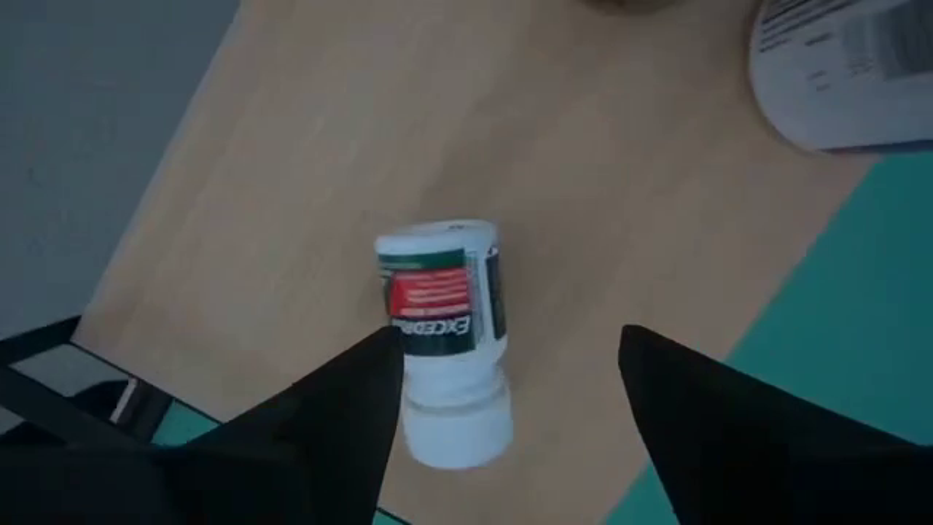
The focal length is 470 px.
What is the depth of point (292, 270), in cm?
15.4
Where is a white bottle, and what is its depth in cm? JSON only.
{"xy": [439, 255], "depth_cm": 12.0}
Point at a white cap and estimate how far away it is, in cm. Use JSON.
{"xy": [458, 436], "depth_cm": 13.1}
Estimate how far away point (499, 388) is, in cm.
13.4
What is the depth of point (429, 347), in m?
0.12
